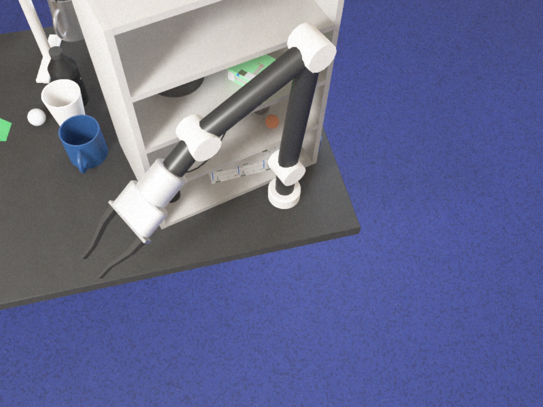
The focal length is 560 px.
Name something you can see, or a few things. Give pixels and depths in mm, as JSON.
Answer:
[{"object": "mug", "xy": [82, 134], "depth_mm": 1289}, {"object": "ball", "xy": [36, 117], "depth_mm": 1294}, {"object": "cup", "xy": [63, 97], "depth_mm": 1293}]

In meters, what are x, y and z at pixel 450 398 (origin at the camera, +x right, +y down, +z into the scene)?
(0.621, 0.678, 1.956)

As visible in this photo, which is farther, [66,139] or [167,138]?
[66,139]

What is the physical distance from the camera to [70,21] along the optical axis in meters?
1.32

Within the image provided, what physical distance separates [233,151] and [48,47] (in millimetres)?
610

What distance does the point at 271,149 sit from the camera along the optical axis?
1249 mm

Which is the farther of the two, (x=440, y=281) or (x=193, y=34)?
(x=440, y=281)

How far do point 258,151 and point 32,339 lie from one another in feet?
4.42

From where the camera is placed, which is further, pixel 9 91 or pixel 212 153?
pixel 9 91

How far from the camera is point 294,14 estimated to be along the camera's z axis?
947 millimetres

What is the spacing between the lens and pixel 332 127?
8.368ft

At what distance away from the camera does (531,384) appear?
1988 mm

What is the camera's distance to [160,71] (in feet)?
2.86

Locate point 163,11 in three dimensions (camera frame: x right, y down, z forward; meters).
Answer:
(-0.144, -0.255, 0.749)

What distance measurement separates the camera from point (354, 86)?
105.51 inches

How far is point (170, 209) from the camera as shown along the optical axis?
1.21m

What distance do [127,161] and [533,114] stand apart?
207.1cm

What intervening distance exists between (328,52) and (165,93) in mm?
314
